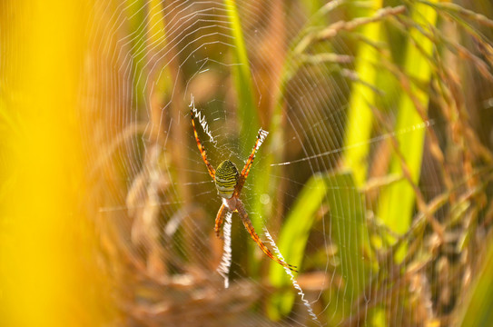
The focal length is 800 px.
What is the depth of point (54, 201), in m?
0.202
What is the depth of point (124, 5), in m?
0.277
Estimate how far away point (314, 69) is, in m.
0.293
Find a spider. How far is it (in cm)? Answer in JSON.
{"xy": [233, 191], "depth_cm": 25.5}
